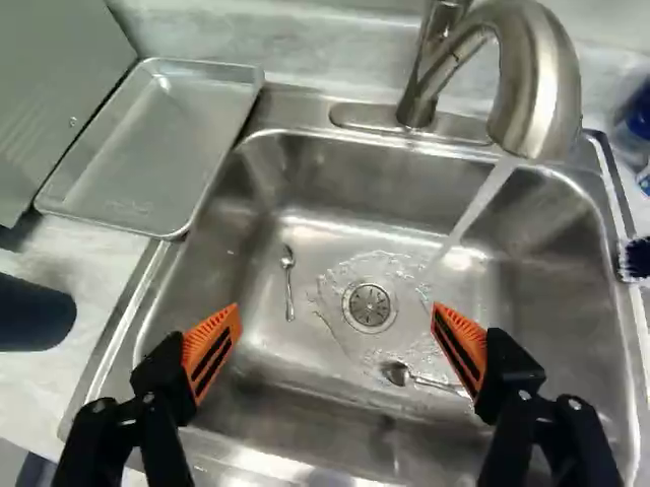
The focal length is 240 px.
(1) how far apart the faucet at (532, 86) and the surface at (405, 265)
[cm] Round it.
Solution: 37 centimetres
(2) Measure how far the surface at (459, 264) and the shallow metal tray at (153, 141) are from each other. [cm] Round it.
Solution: 56 centimetres
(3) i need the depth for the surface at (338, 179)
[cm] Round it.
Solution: 41 centimetres
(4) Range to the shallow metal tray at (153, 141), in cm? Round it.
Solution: 35 centimetres
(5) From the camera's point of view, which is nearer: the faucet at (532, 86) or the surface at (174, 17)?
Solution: The faucet at (532, 86)
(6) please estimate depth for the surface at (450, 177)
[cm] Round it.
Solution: 35 centimetres
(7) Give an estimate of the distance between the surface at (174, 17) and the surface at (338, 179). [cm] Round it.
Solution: 35 centimetres
